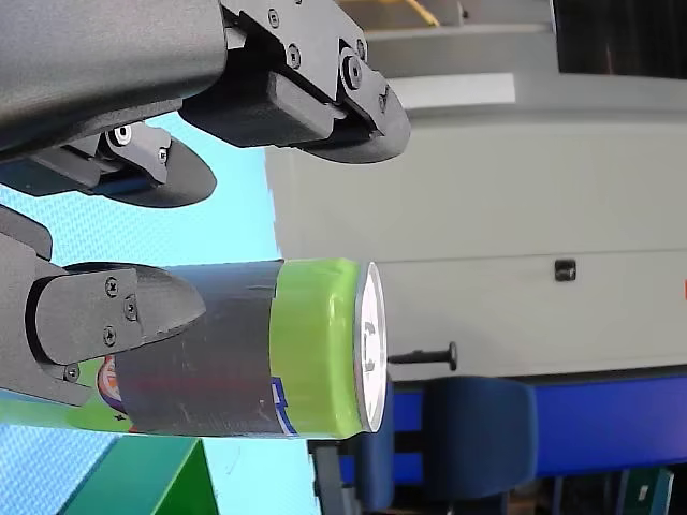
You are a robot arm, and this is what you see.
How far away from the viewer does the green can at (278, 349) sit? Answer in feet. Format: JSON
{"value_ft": 0.7}

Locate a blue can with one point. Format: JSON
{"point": null}

